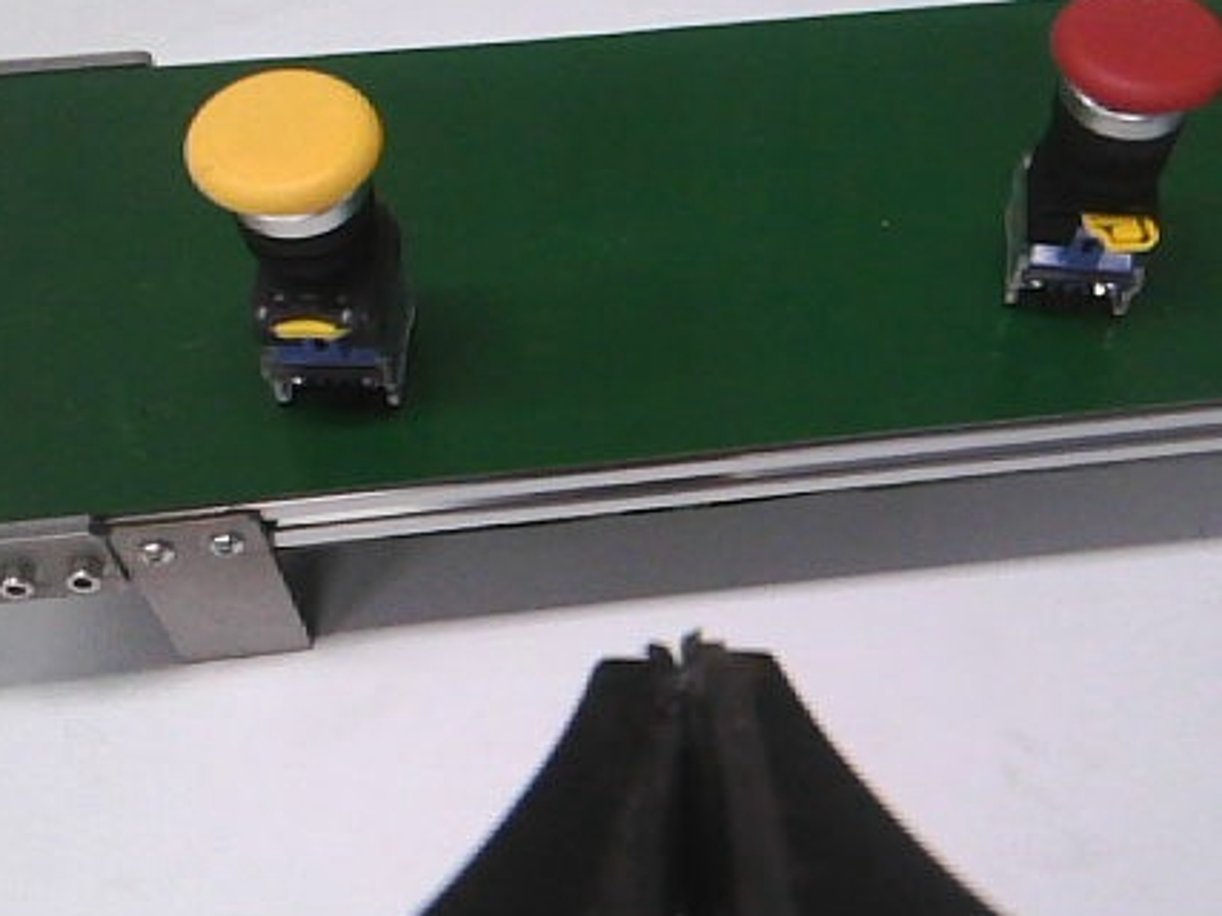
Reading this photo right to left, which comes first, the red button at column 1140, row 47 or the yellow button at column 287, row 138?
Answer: the red button
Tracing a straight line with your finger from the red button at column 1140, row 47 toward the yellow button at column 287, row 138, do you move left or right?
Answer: left
